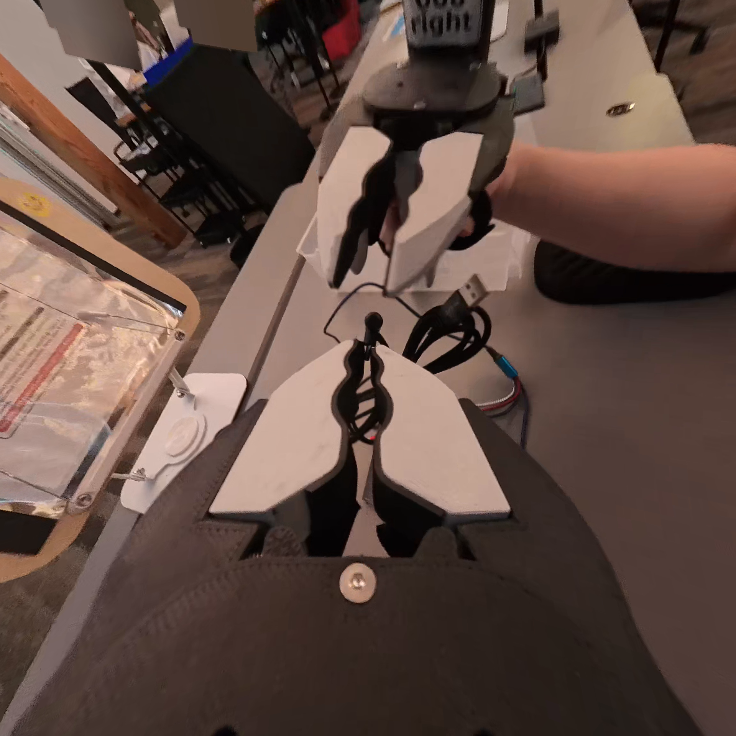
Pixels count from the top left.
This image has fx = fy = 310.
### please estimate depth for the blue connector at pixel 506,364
32.2 cm

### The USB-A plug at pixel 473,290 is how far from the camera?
14.6 cm

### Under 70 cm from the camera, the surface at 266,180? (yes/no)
no

